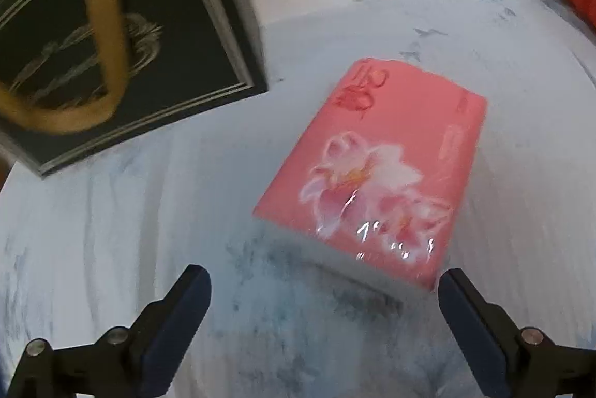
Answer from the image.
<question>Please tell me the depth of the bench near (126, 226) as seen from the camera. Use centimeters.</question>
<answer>20.6</answer>
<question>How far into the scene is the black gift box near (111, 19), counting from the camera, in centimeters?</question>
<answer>14.6</answer>
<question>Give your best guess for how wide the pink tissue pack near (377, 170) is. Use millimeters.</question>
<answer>78</answer>
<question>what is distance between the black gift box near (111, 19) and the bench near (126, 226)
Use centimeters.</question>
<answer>14.7</answer>
